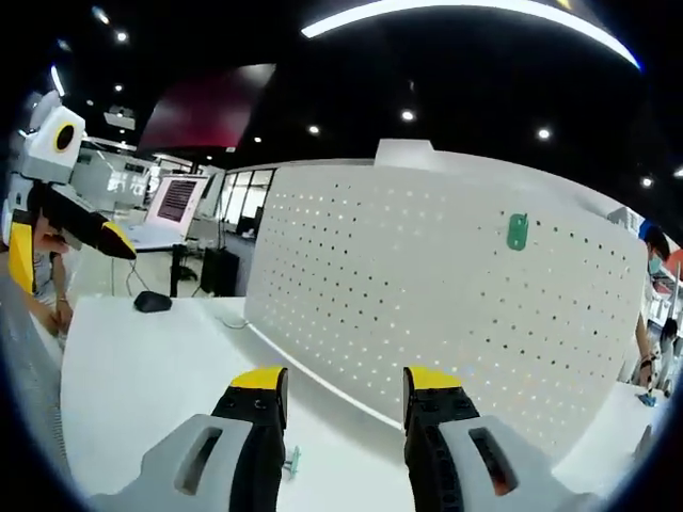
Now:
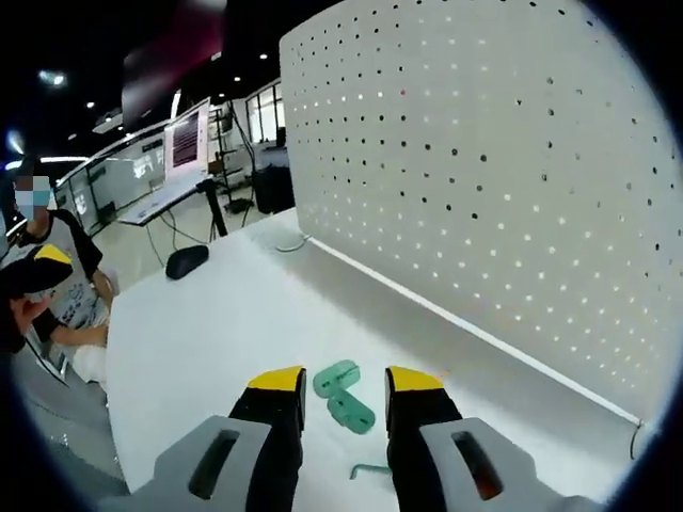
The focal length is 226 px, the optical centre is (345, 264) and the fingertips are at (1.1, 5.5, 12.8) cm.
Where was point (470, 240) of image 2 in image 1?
[381, 356]
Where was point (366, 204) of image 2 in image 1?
[303, 315]
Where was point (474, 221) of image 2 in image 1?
[386, 345]
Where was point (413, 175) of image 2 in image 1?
[344, 307]
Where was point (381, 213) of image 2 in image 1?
[313, 325]
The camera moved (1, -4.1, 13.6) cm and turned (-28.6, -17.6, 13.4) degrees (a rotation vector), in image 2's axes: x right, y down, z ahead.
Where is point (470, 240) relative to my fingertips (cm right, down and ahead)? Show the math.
In image 1: (381, 356)
Lens distortion: too large to triangulate
Depth ≈ 18.1 cm
Right of the camera ≈ 11.3 cm
Down from the camera ≈ -2.1 cm
From the fingertips = (right, down, depth) − fingertips = (11.3, -2.1, 18.1) − (1.1, 5.5, 12.8) = (10.2, -7.6, 5.3) cm
Would the fingertips close on that exact spot? no
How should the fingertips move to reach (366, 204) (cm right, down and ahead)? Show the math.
In image 1: (303, 315)
Lens distortion: small
Without the rotation = (303, 315) rotated by (28.6, 17.6, -13.4) degrees = (373, 200)
Disparity in x = 373 − 366 = 7 px, too small to triangulate
Depth ≈ 26.0 cm
Right of the camera ≈ 2.5 cm
Down from the camera ≈ -7.1 cm
From the fingertips = (right, down, depth) − fingertips = (2.5, -7.1, 26.0) − (1.1, 5.5, 12.8) = (1.4, -12.6, 13.2) cm
Would the fingertips close on that exact spot? no
